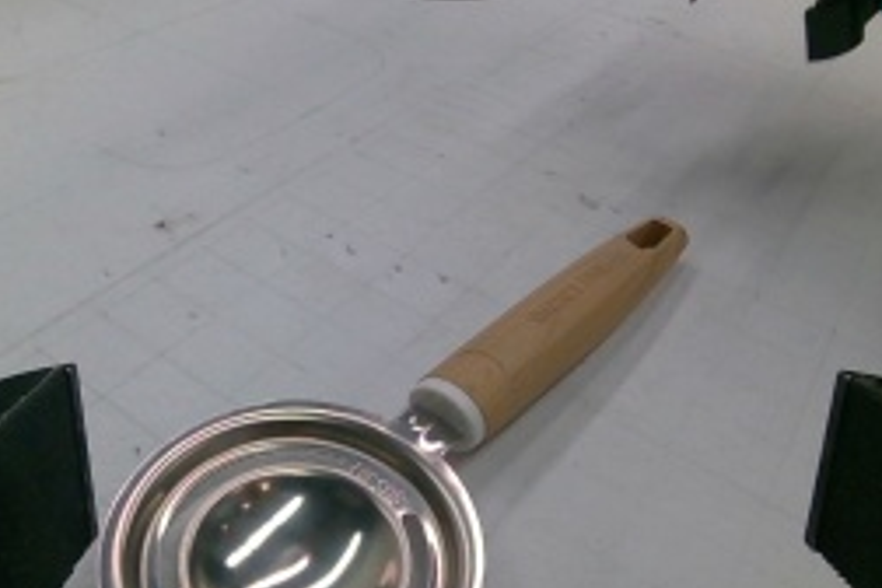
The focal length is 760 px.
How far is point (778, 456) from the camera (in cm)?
19.4
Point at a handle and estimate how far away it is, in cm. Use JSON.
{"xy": [495, 376], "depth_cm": 17.6}
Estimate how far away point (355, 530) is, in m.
0.161
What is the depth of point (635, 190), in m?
0.281
